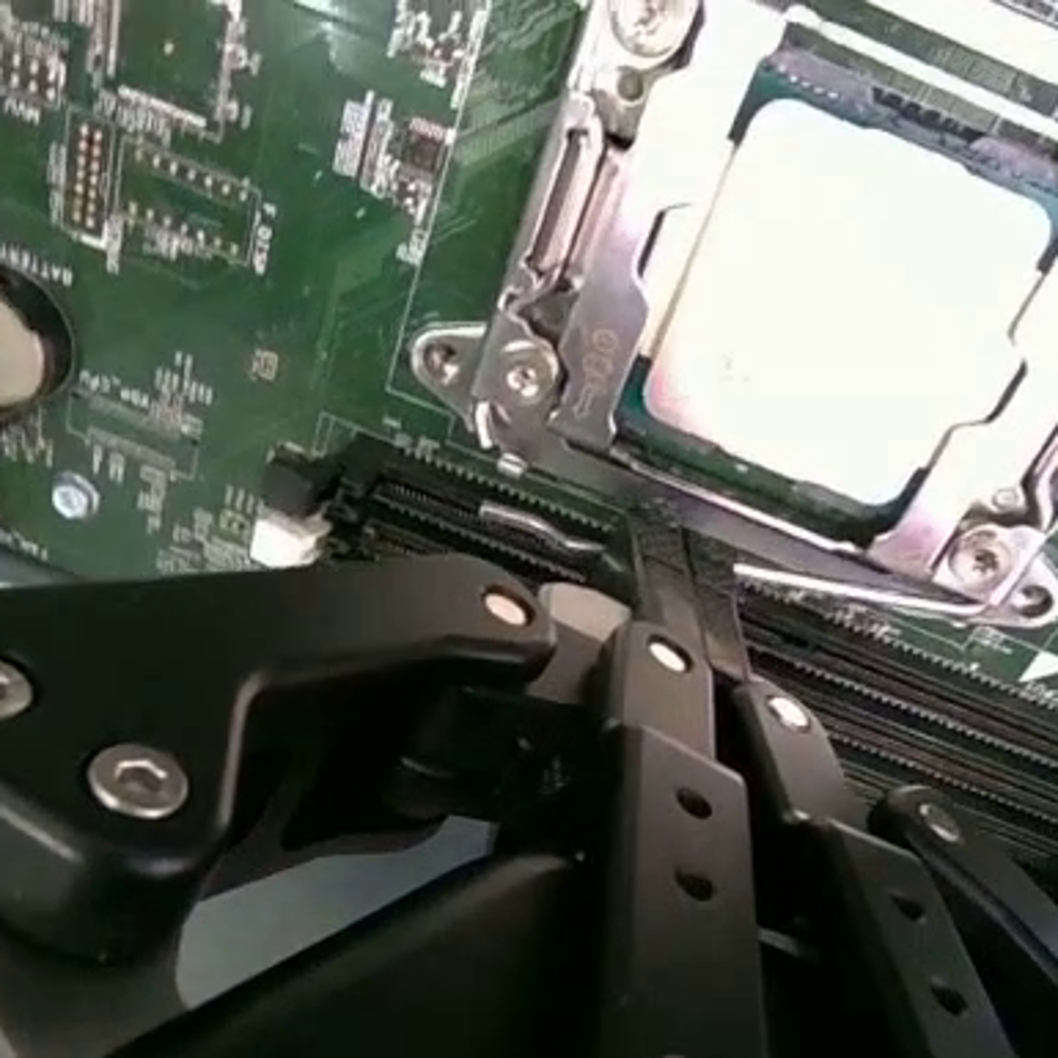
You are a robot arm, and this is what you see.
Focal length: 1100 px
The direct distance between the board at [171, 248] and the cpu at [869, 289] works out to 9.7 centimetres.
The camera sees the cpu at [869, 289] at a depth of 13.5 centimetres.
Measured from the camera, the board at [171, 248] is 15.5 centimetres away.
